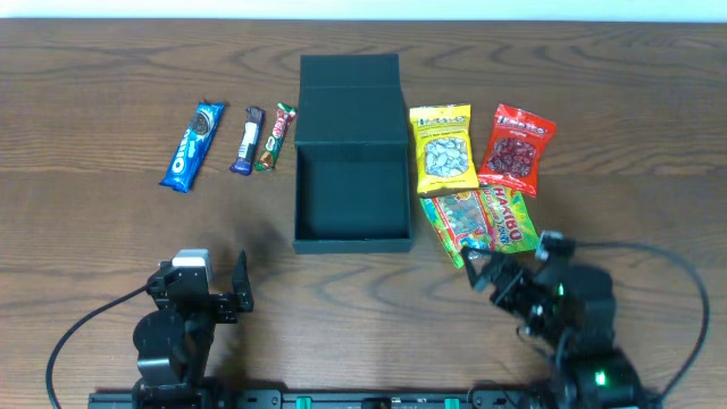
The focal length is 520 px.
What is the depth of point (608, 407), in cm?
55.1
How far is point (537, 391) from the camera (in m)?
0.704
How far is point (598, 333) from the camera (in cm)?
59.2
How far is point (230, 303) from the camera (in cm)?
69.5
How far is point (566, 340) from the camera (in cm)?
62.9
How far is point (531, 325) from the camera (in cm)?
67.7
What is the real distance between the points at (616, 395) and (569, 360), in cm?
6.6
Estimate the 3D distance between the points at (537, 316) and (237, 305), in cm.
40.8
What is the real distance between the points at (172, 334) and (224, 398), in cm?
16.2
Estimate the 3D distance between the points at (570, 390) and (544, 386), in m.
0.130
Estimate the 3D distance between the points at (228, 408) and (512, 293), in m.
0.418
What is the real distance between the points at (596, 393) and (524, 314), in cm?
14.3
